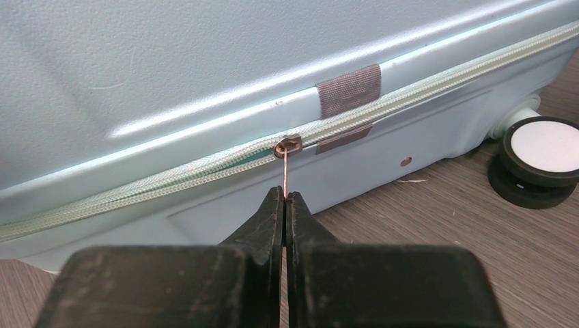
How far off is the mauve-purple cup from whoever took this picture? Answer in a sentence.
No mauve-purple cup in view, so I can't say.
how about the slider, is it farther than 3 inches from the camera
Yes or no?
yes
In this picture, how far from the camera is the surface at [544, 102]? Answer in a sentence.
The depth is 11.6 inches.
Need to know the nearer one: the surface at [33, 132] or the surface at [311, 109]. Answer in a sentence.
That would be the surface at [33, 132].
